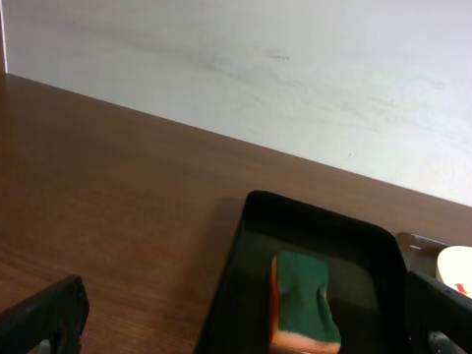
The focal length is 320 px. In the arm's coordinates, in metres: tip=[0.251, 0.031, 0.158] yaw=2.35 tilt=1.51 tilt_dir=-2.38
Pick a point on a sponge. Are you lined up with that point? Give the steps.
Sponge: at (303, 329)
Spot straight below the gripper: below the picture
Offset right in the picture ≈ 0.084 m
Offset up in the picture ≈ 0.097 m
Picture right, in the arm's axes = (cos(yaw), sin(yaw)) = (cos(2.35), sin(2.35)) = (-0.703, 0.711)
Picture up, in the arm's axes = (-sin(yaw), cos(yaw)) = (-0.711, -0.703)
Move = offset right × picture right + offset up × picture up = 0.084 × (-0.703, 0.711) + 0.097 × (-0.711, -0.703) = (-0.128, -0.008) m
New position = tip + move = (0.251, 0.031) + (-0.128, -0.008) = (0.123, 0.023) m
Length of the move = √((-0.128)² + (-0.008)²) = 0.128 m
Lined up (within 0.02 m)? 0.128 ≥ 0.02, so no
